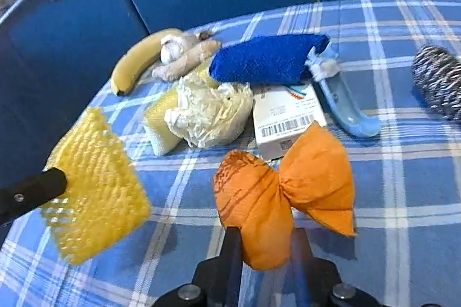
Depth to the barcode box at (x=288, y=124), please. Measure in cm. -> Depth: 19.9 cm.
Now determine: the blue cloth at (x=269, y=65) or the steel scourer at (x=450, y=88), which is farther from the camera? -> My answer is the blue cloth.
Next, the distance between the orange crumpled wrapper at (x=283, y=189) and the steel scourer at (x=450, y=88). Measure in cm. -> It comes to 13.7 cm.
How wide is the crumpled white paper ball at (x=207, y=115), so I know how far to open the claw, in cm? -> Approximately 5.1 cm.
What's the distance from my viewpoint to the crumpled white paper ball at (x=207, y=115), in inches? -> Around 7.7 in.
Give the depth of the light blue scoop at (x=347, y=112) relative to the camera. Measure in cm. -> Roughly 19.8 cm from the viewpoint.
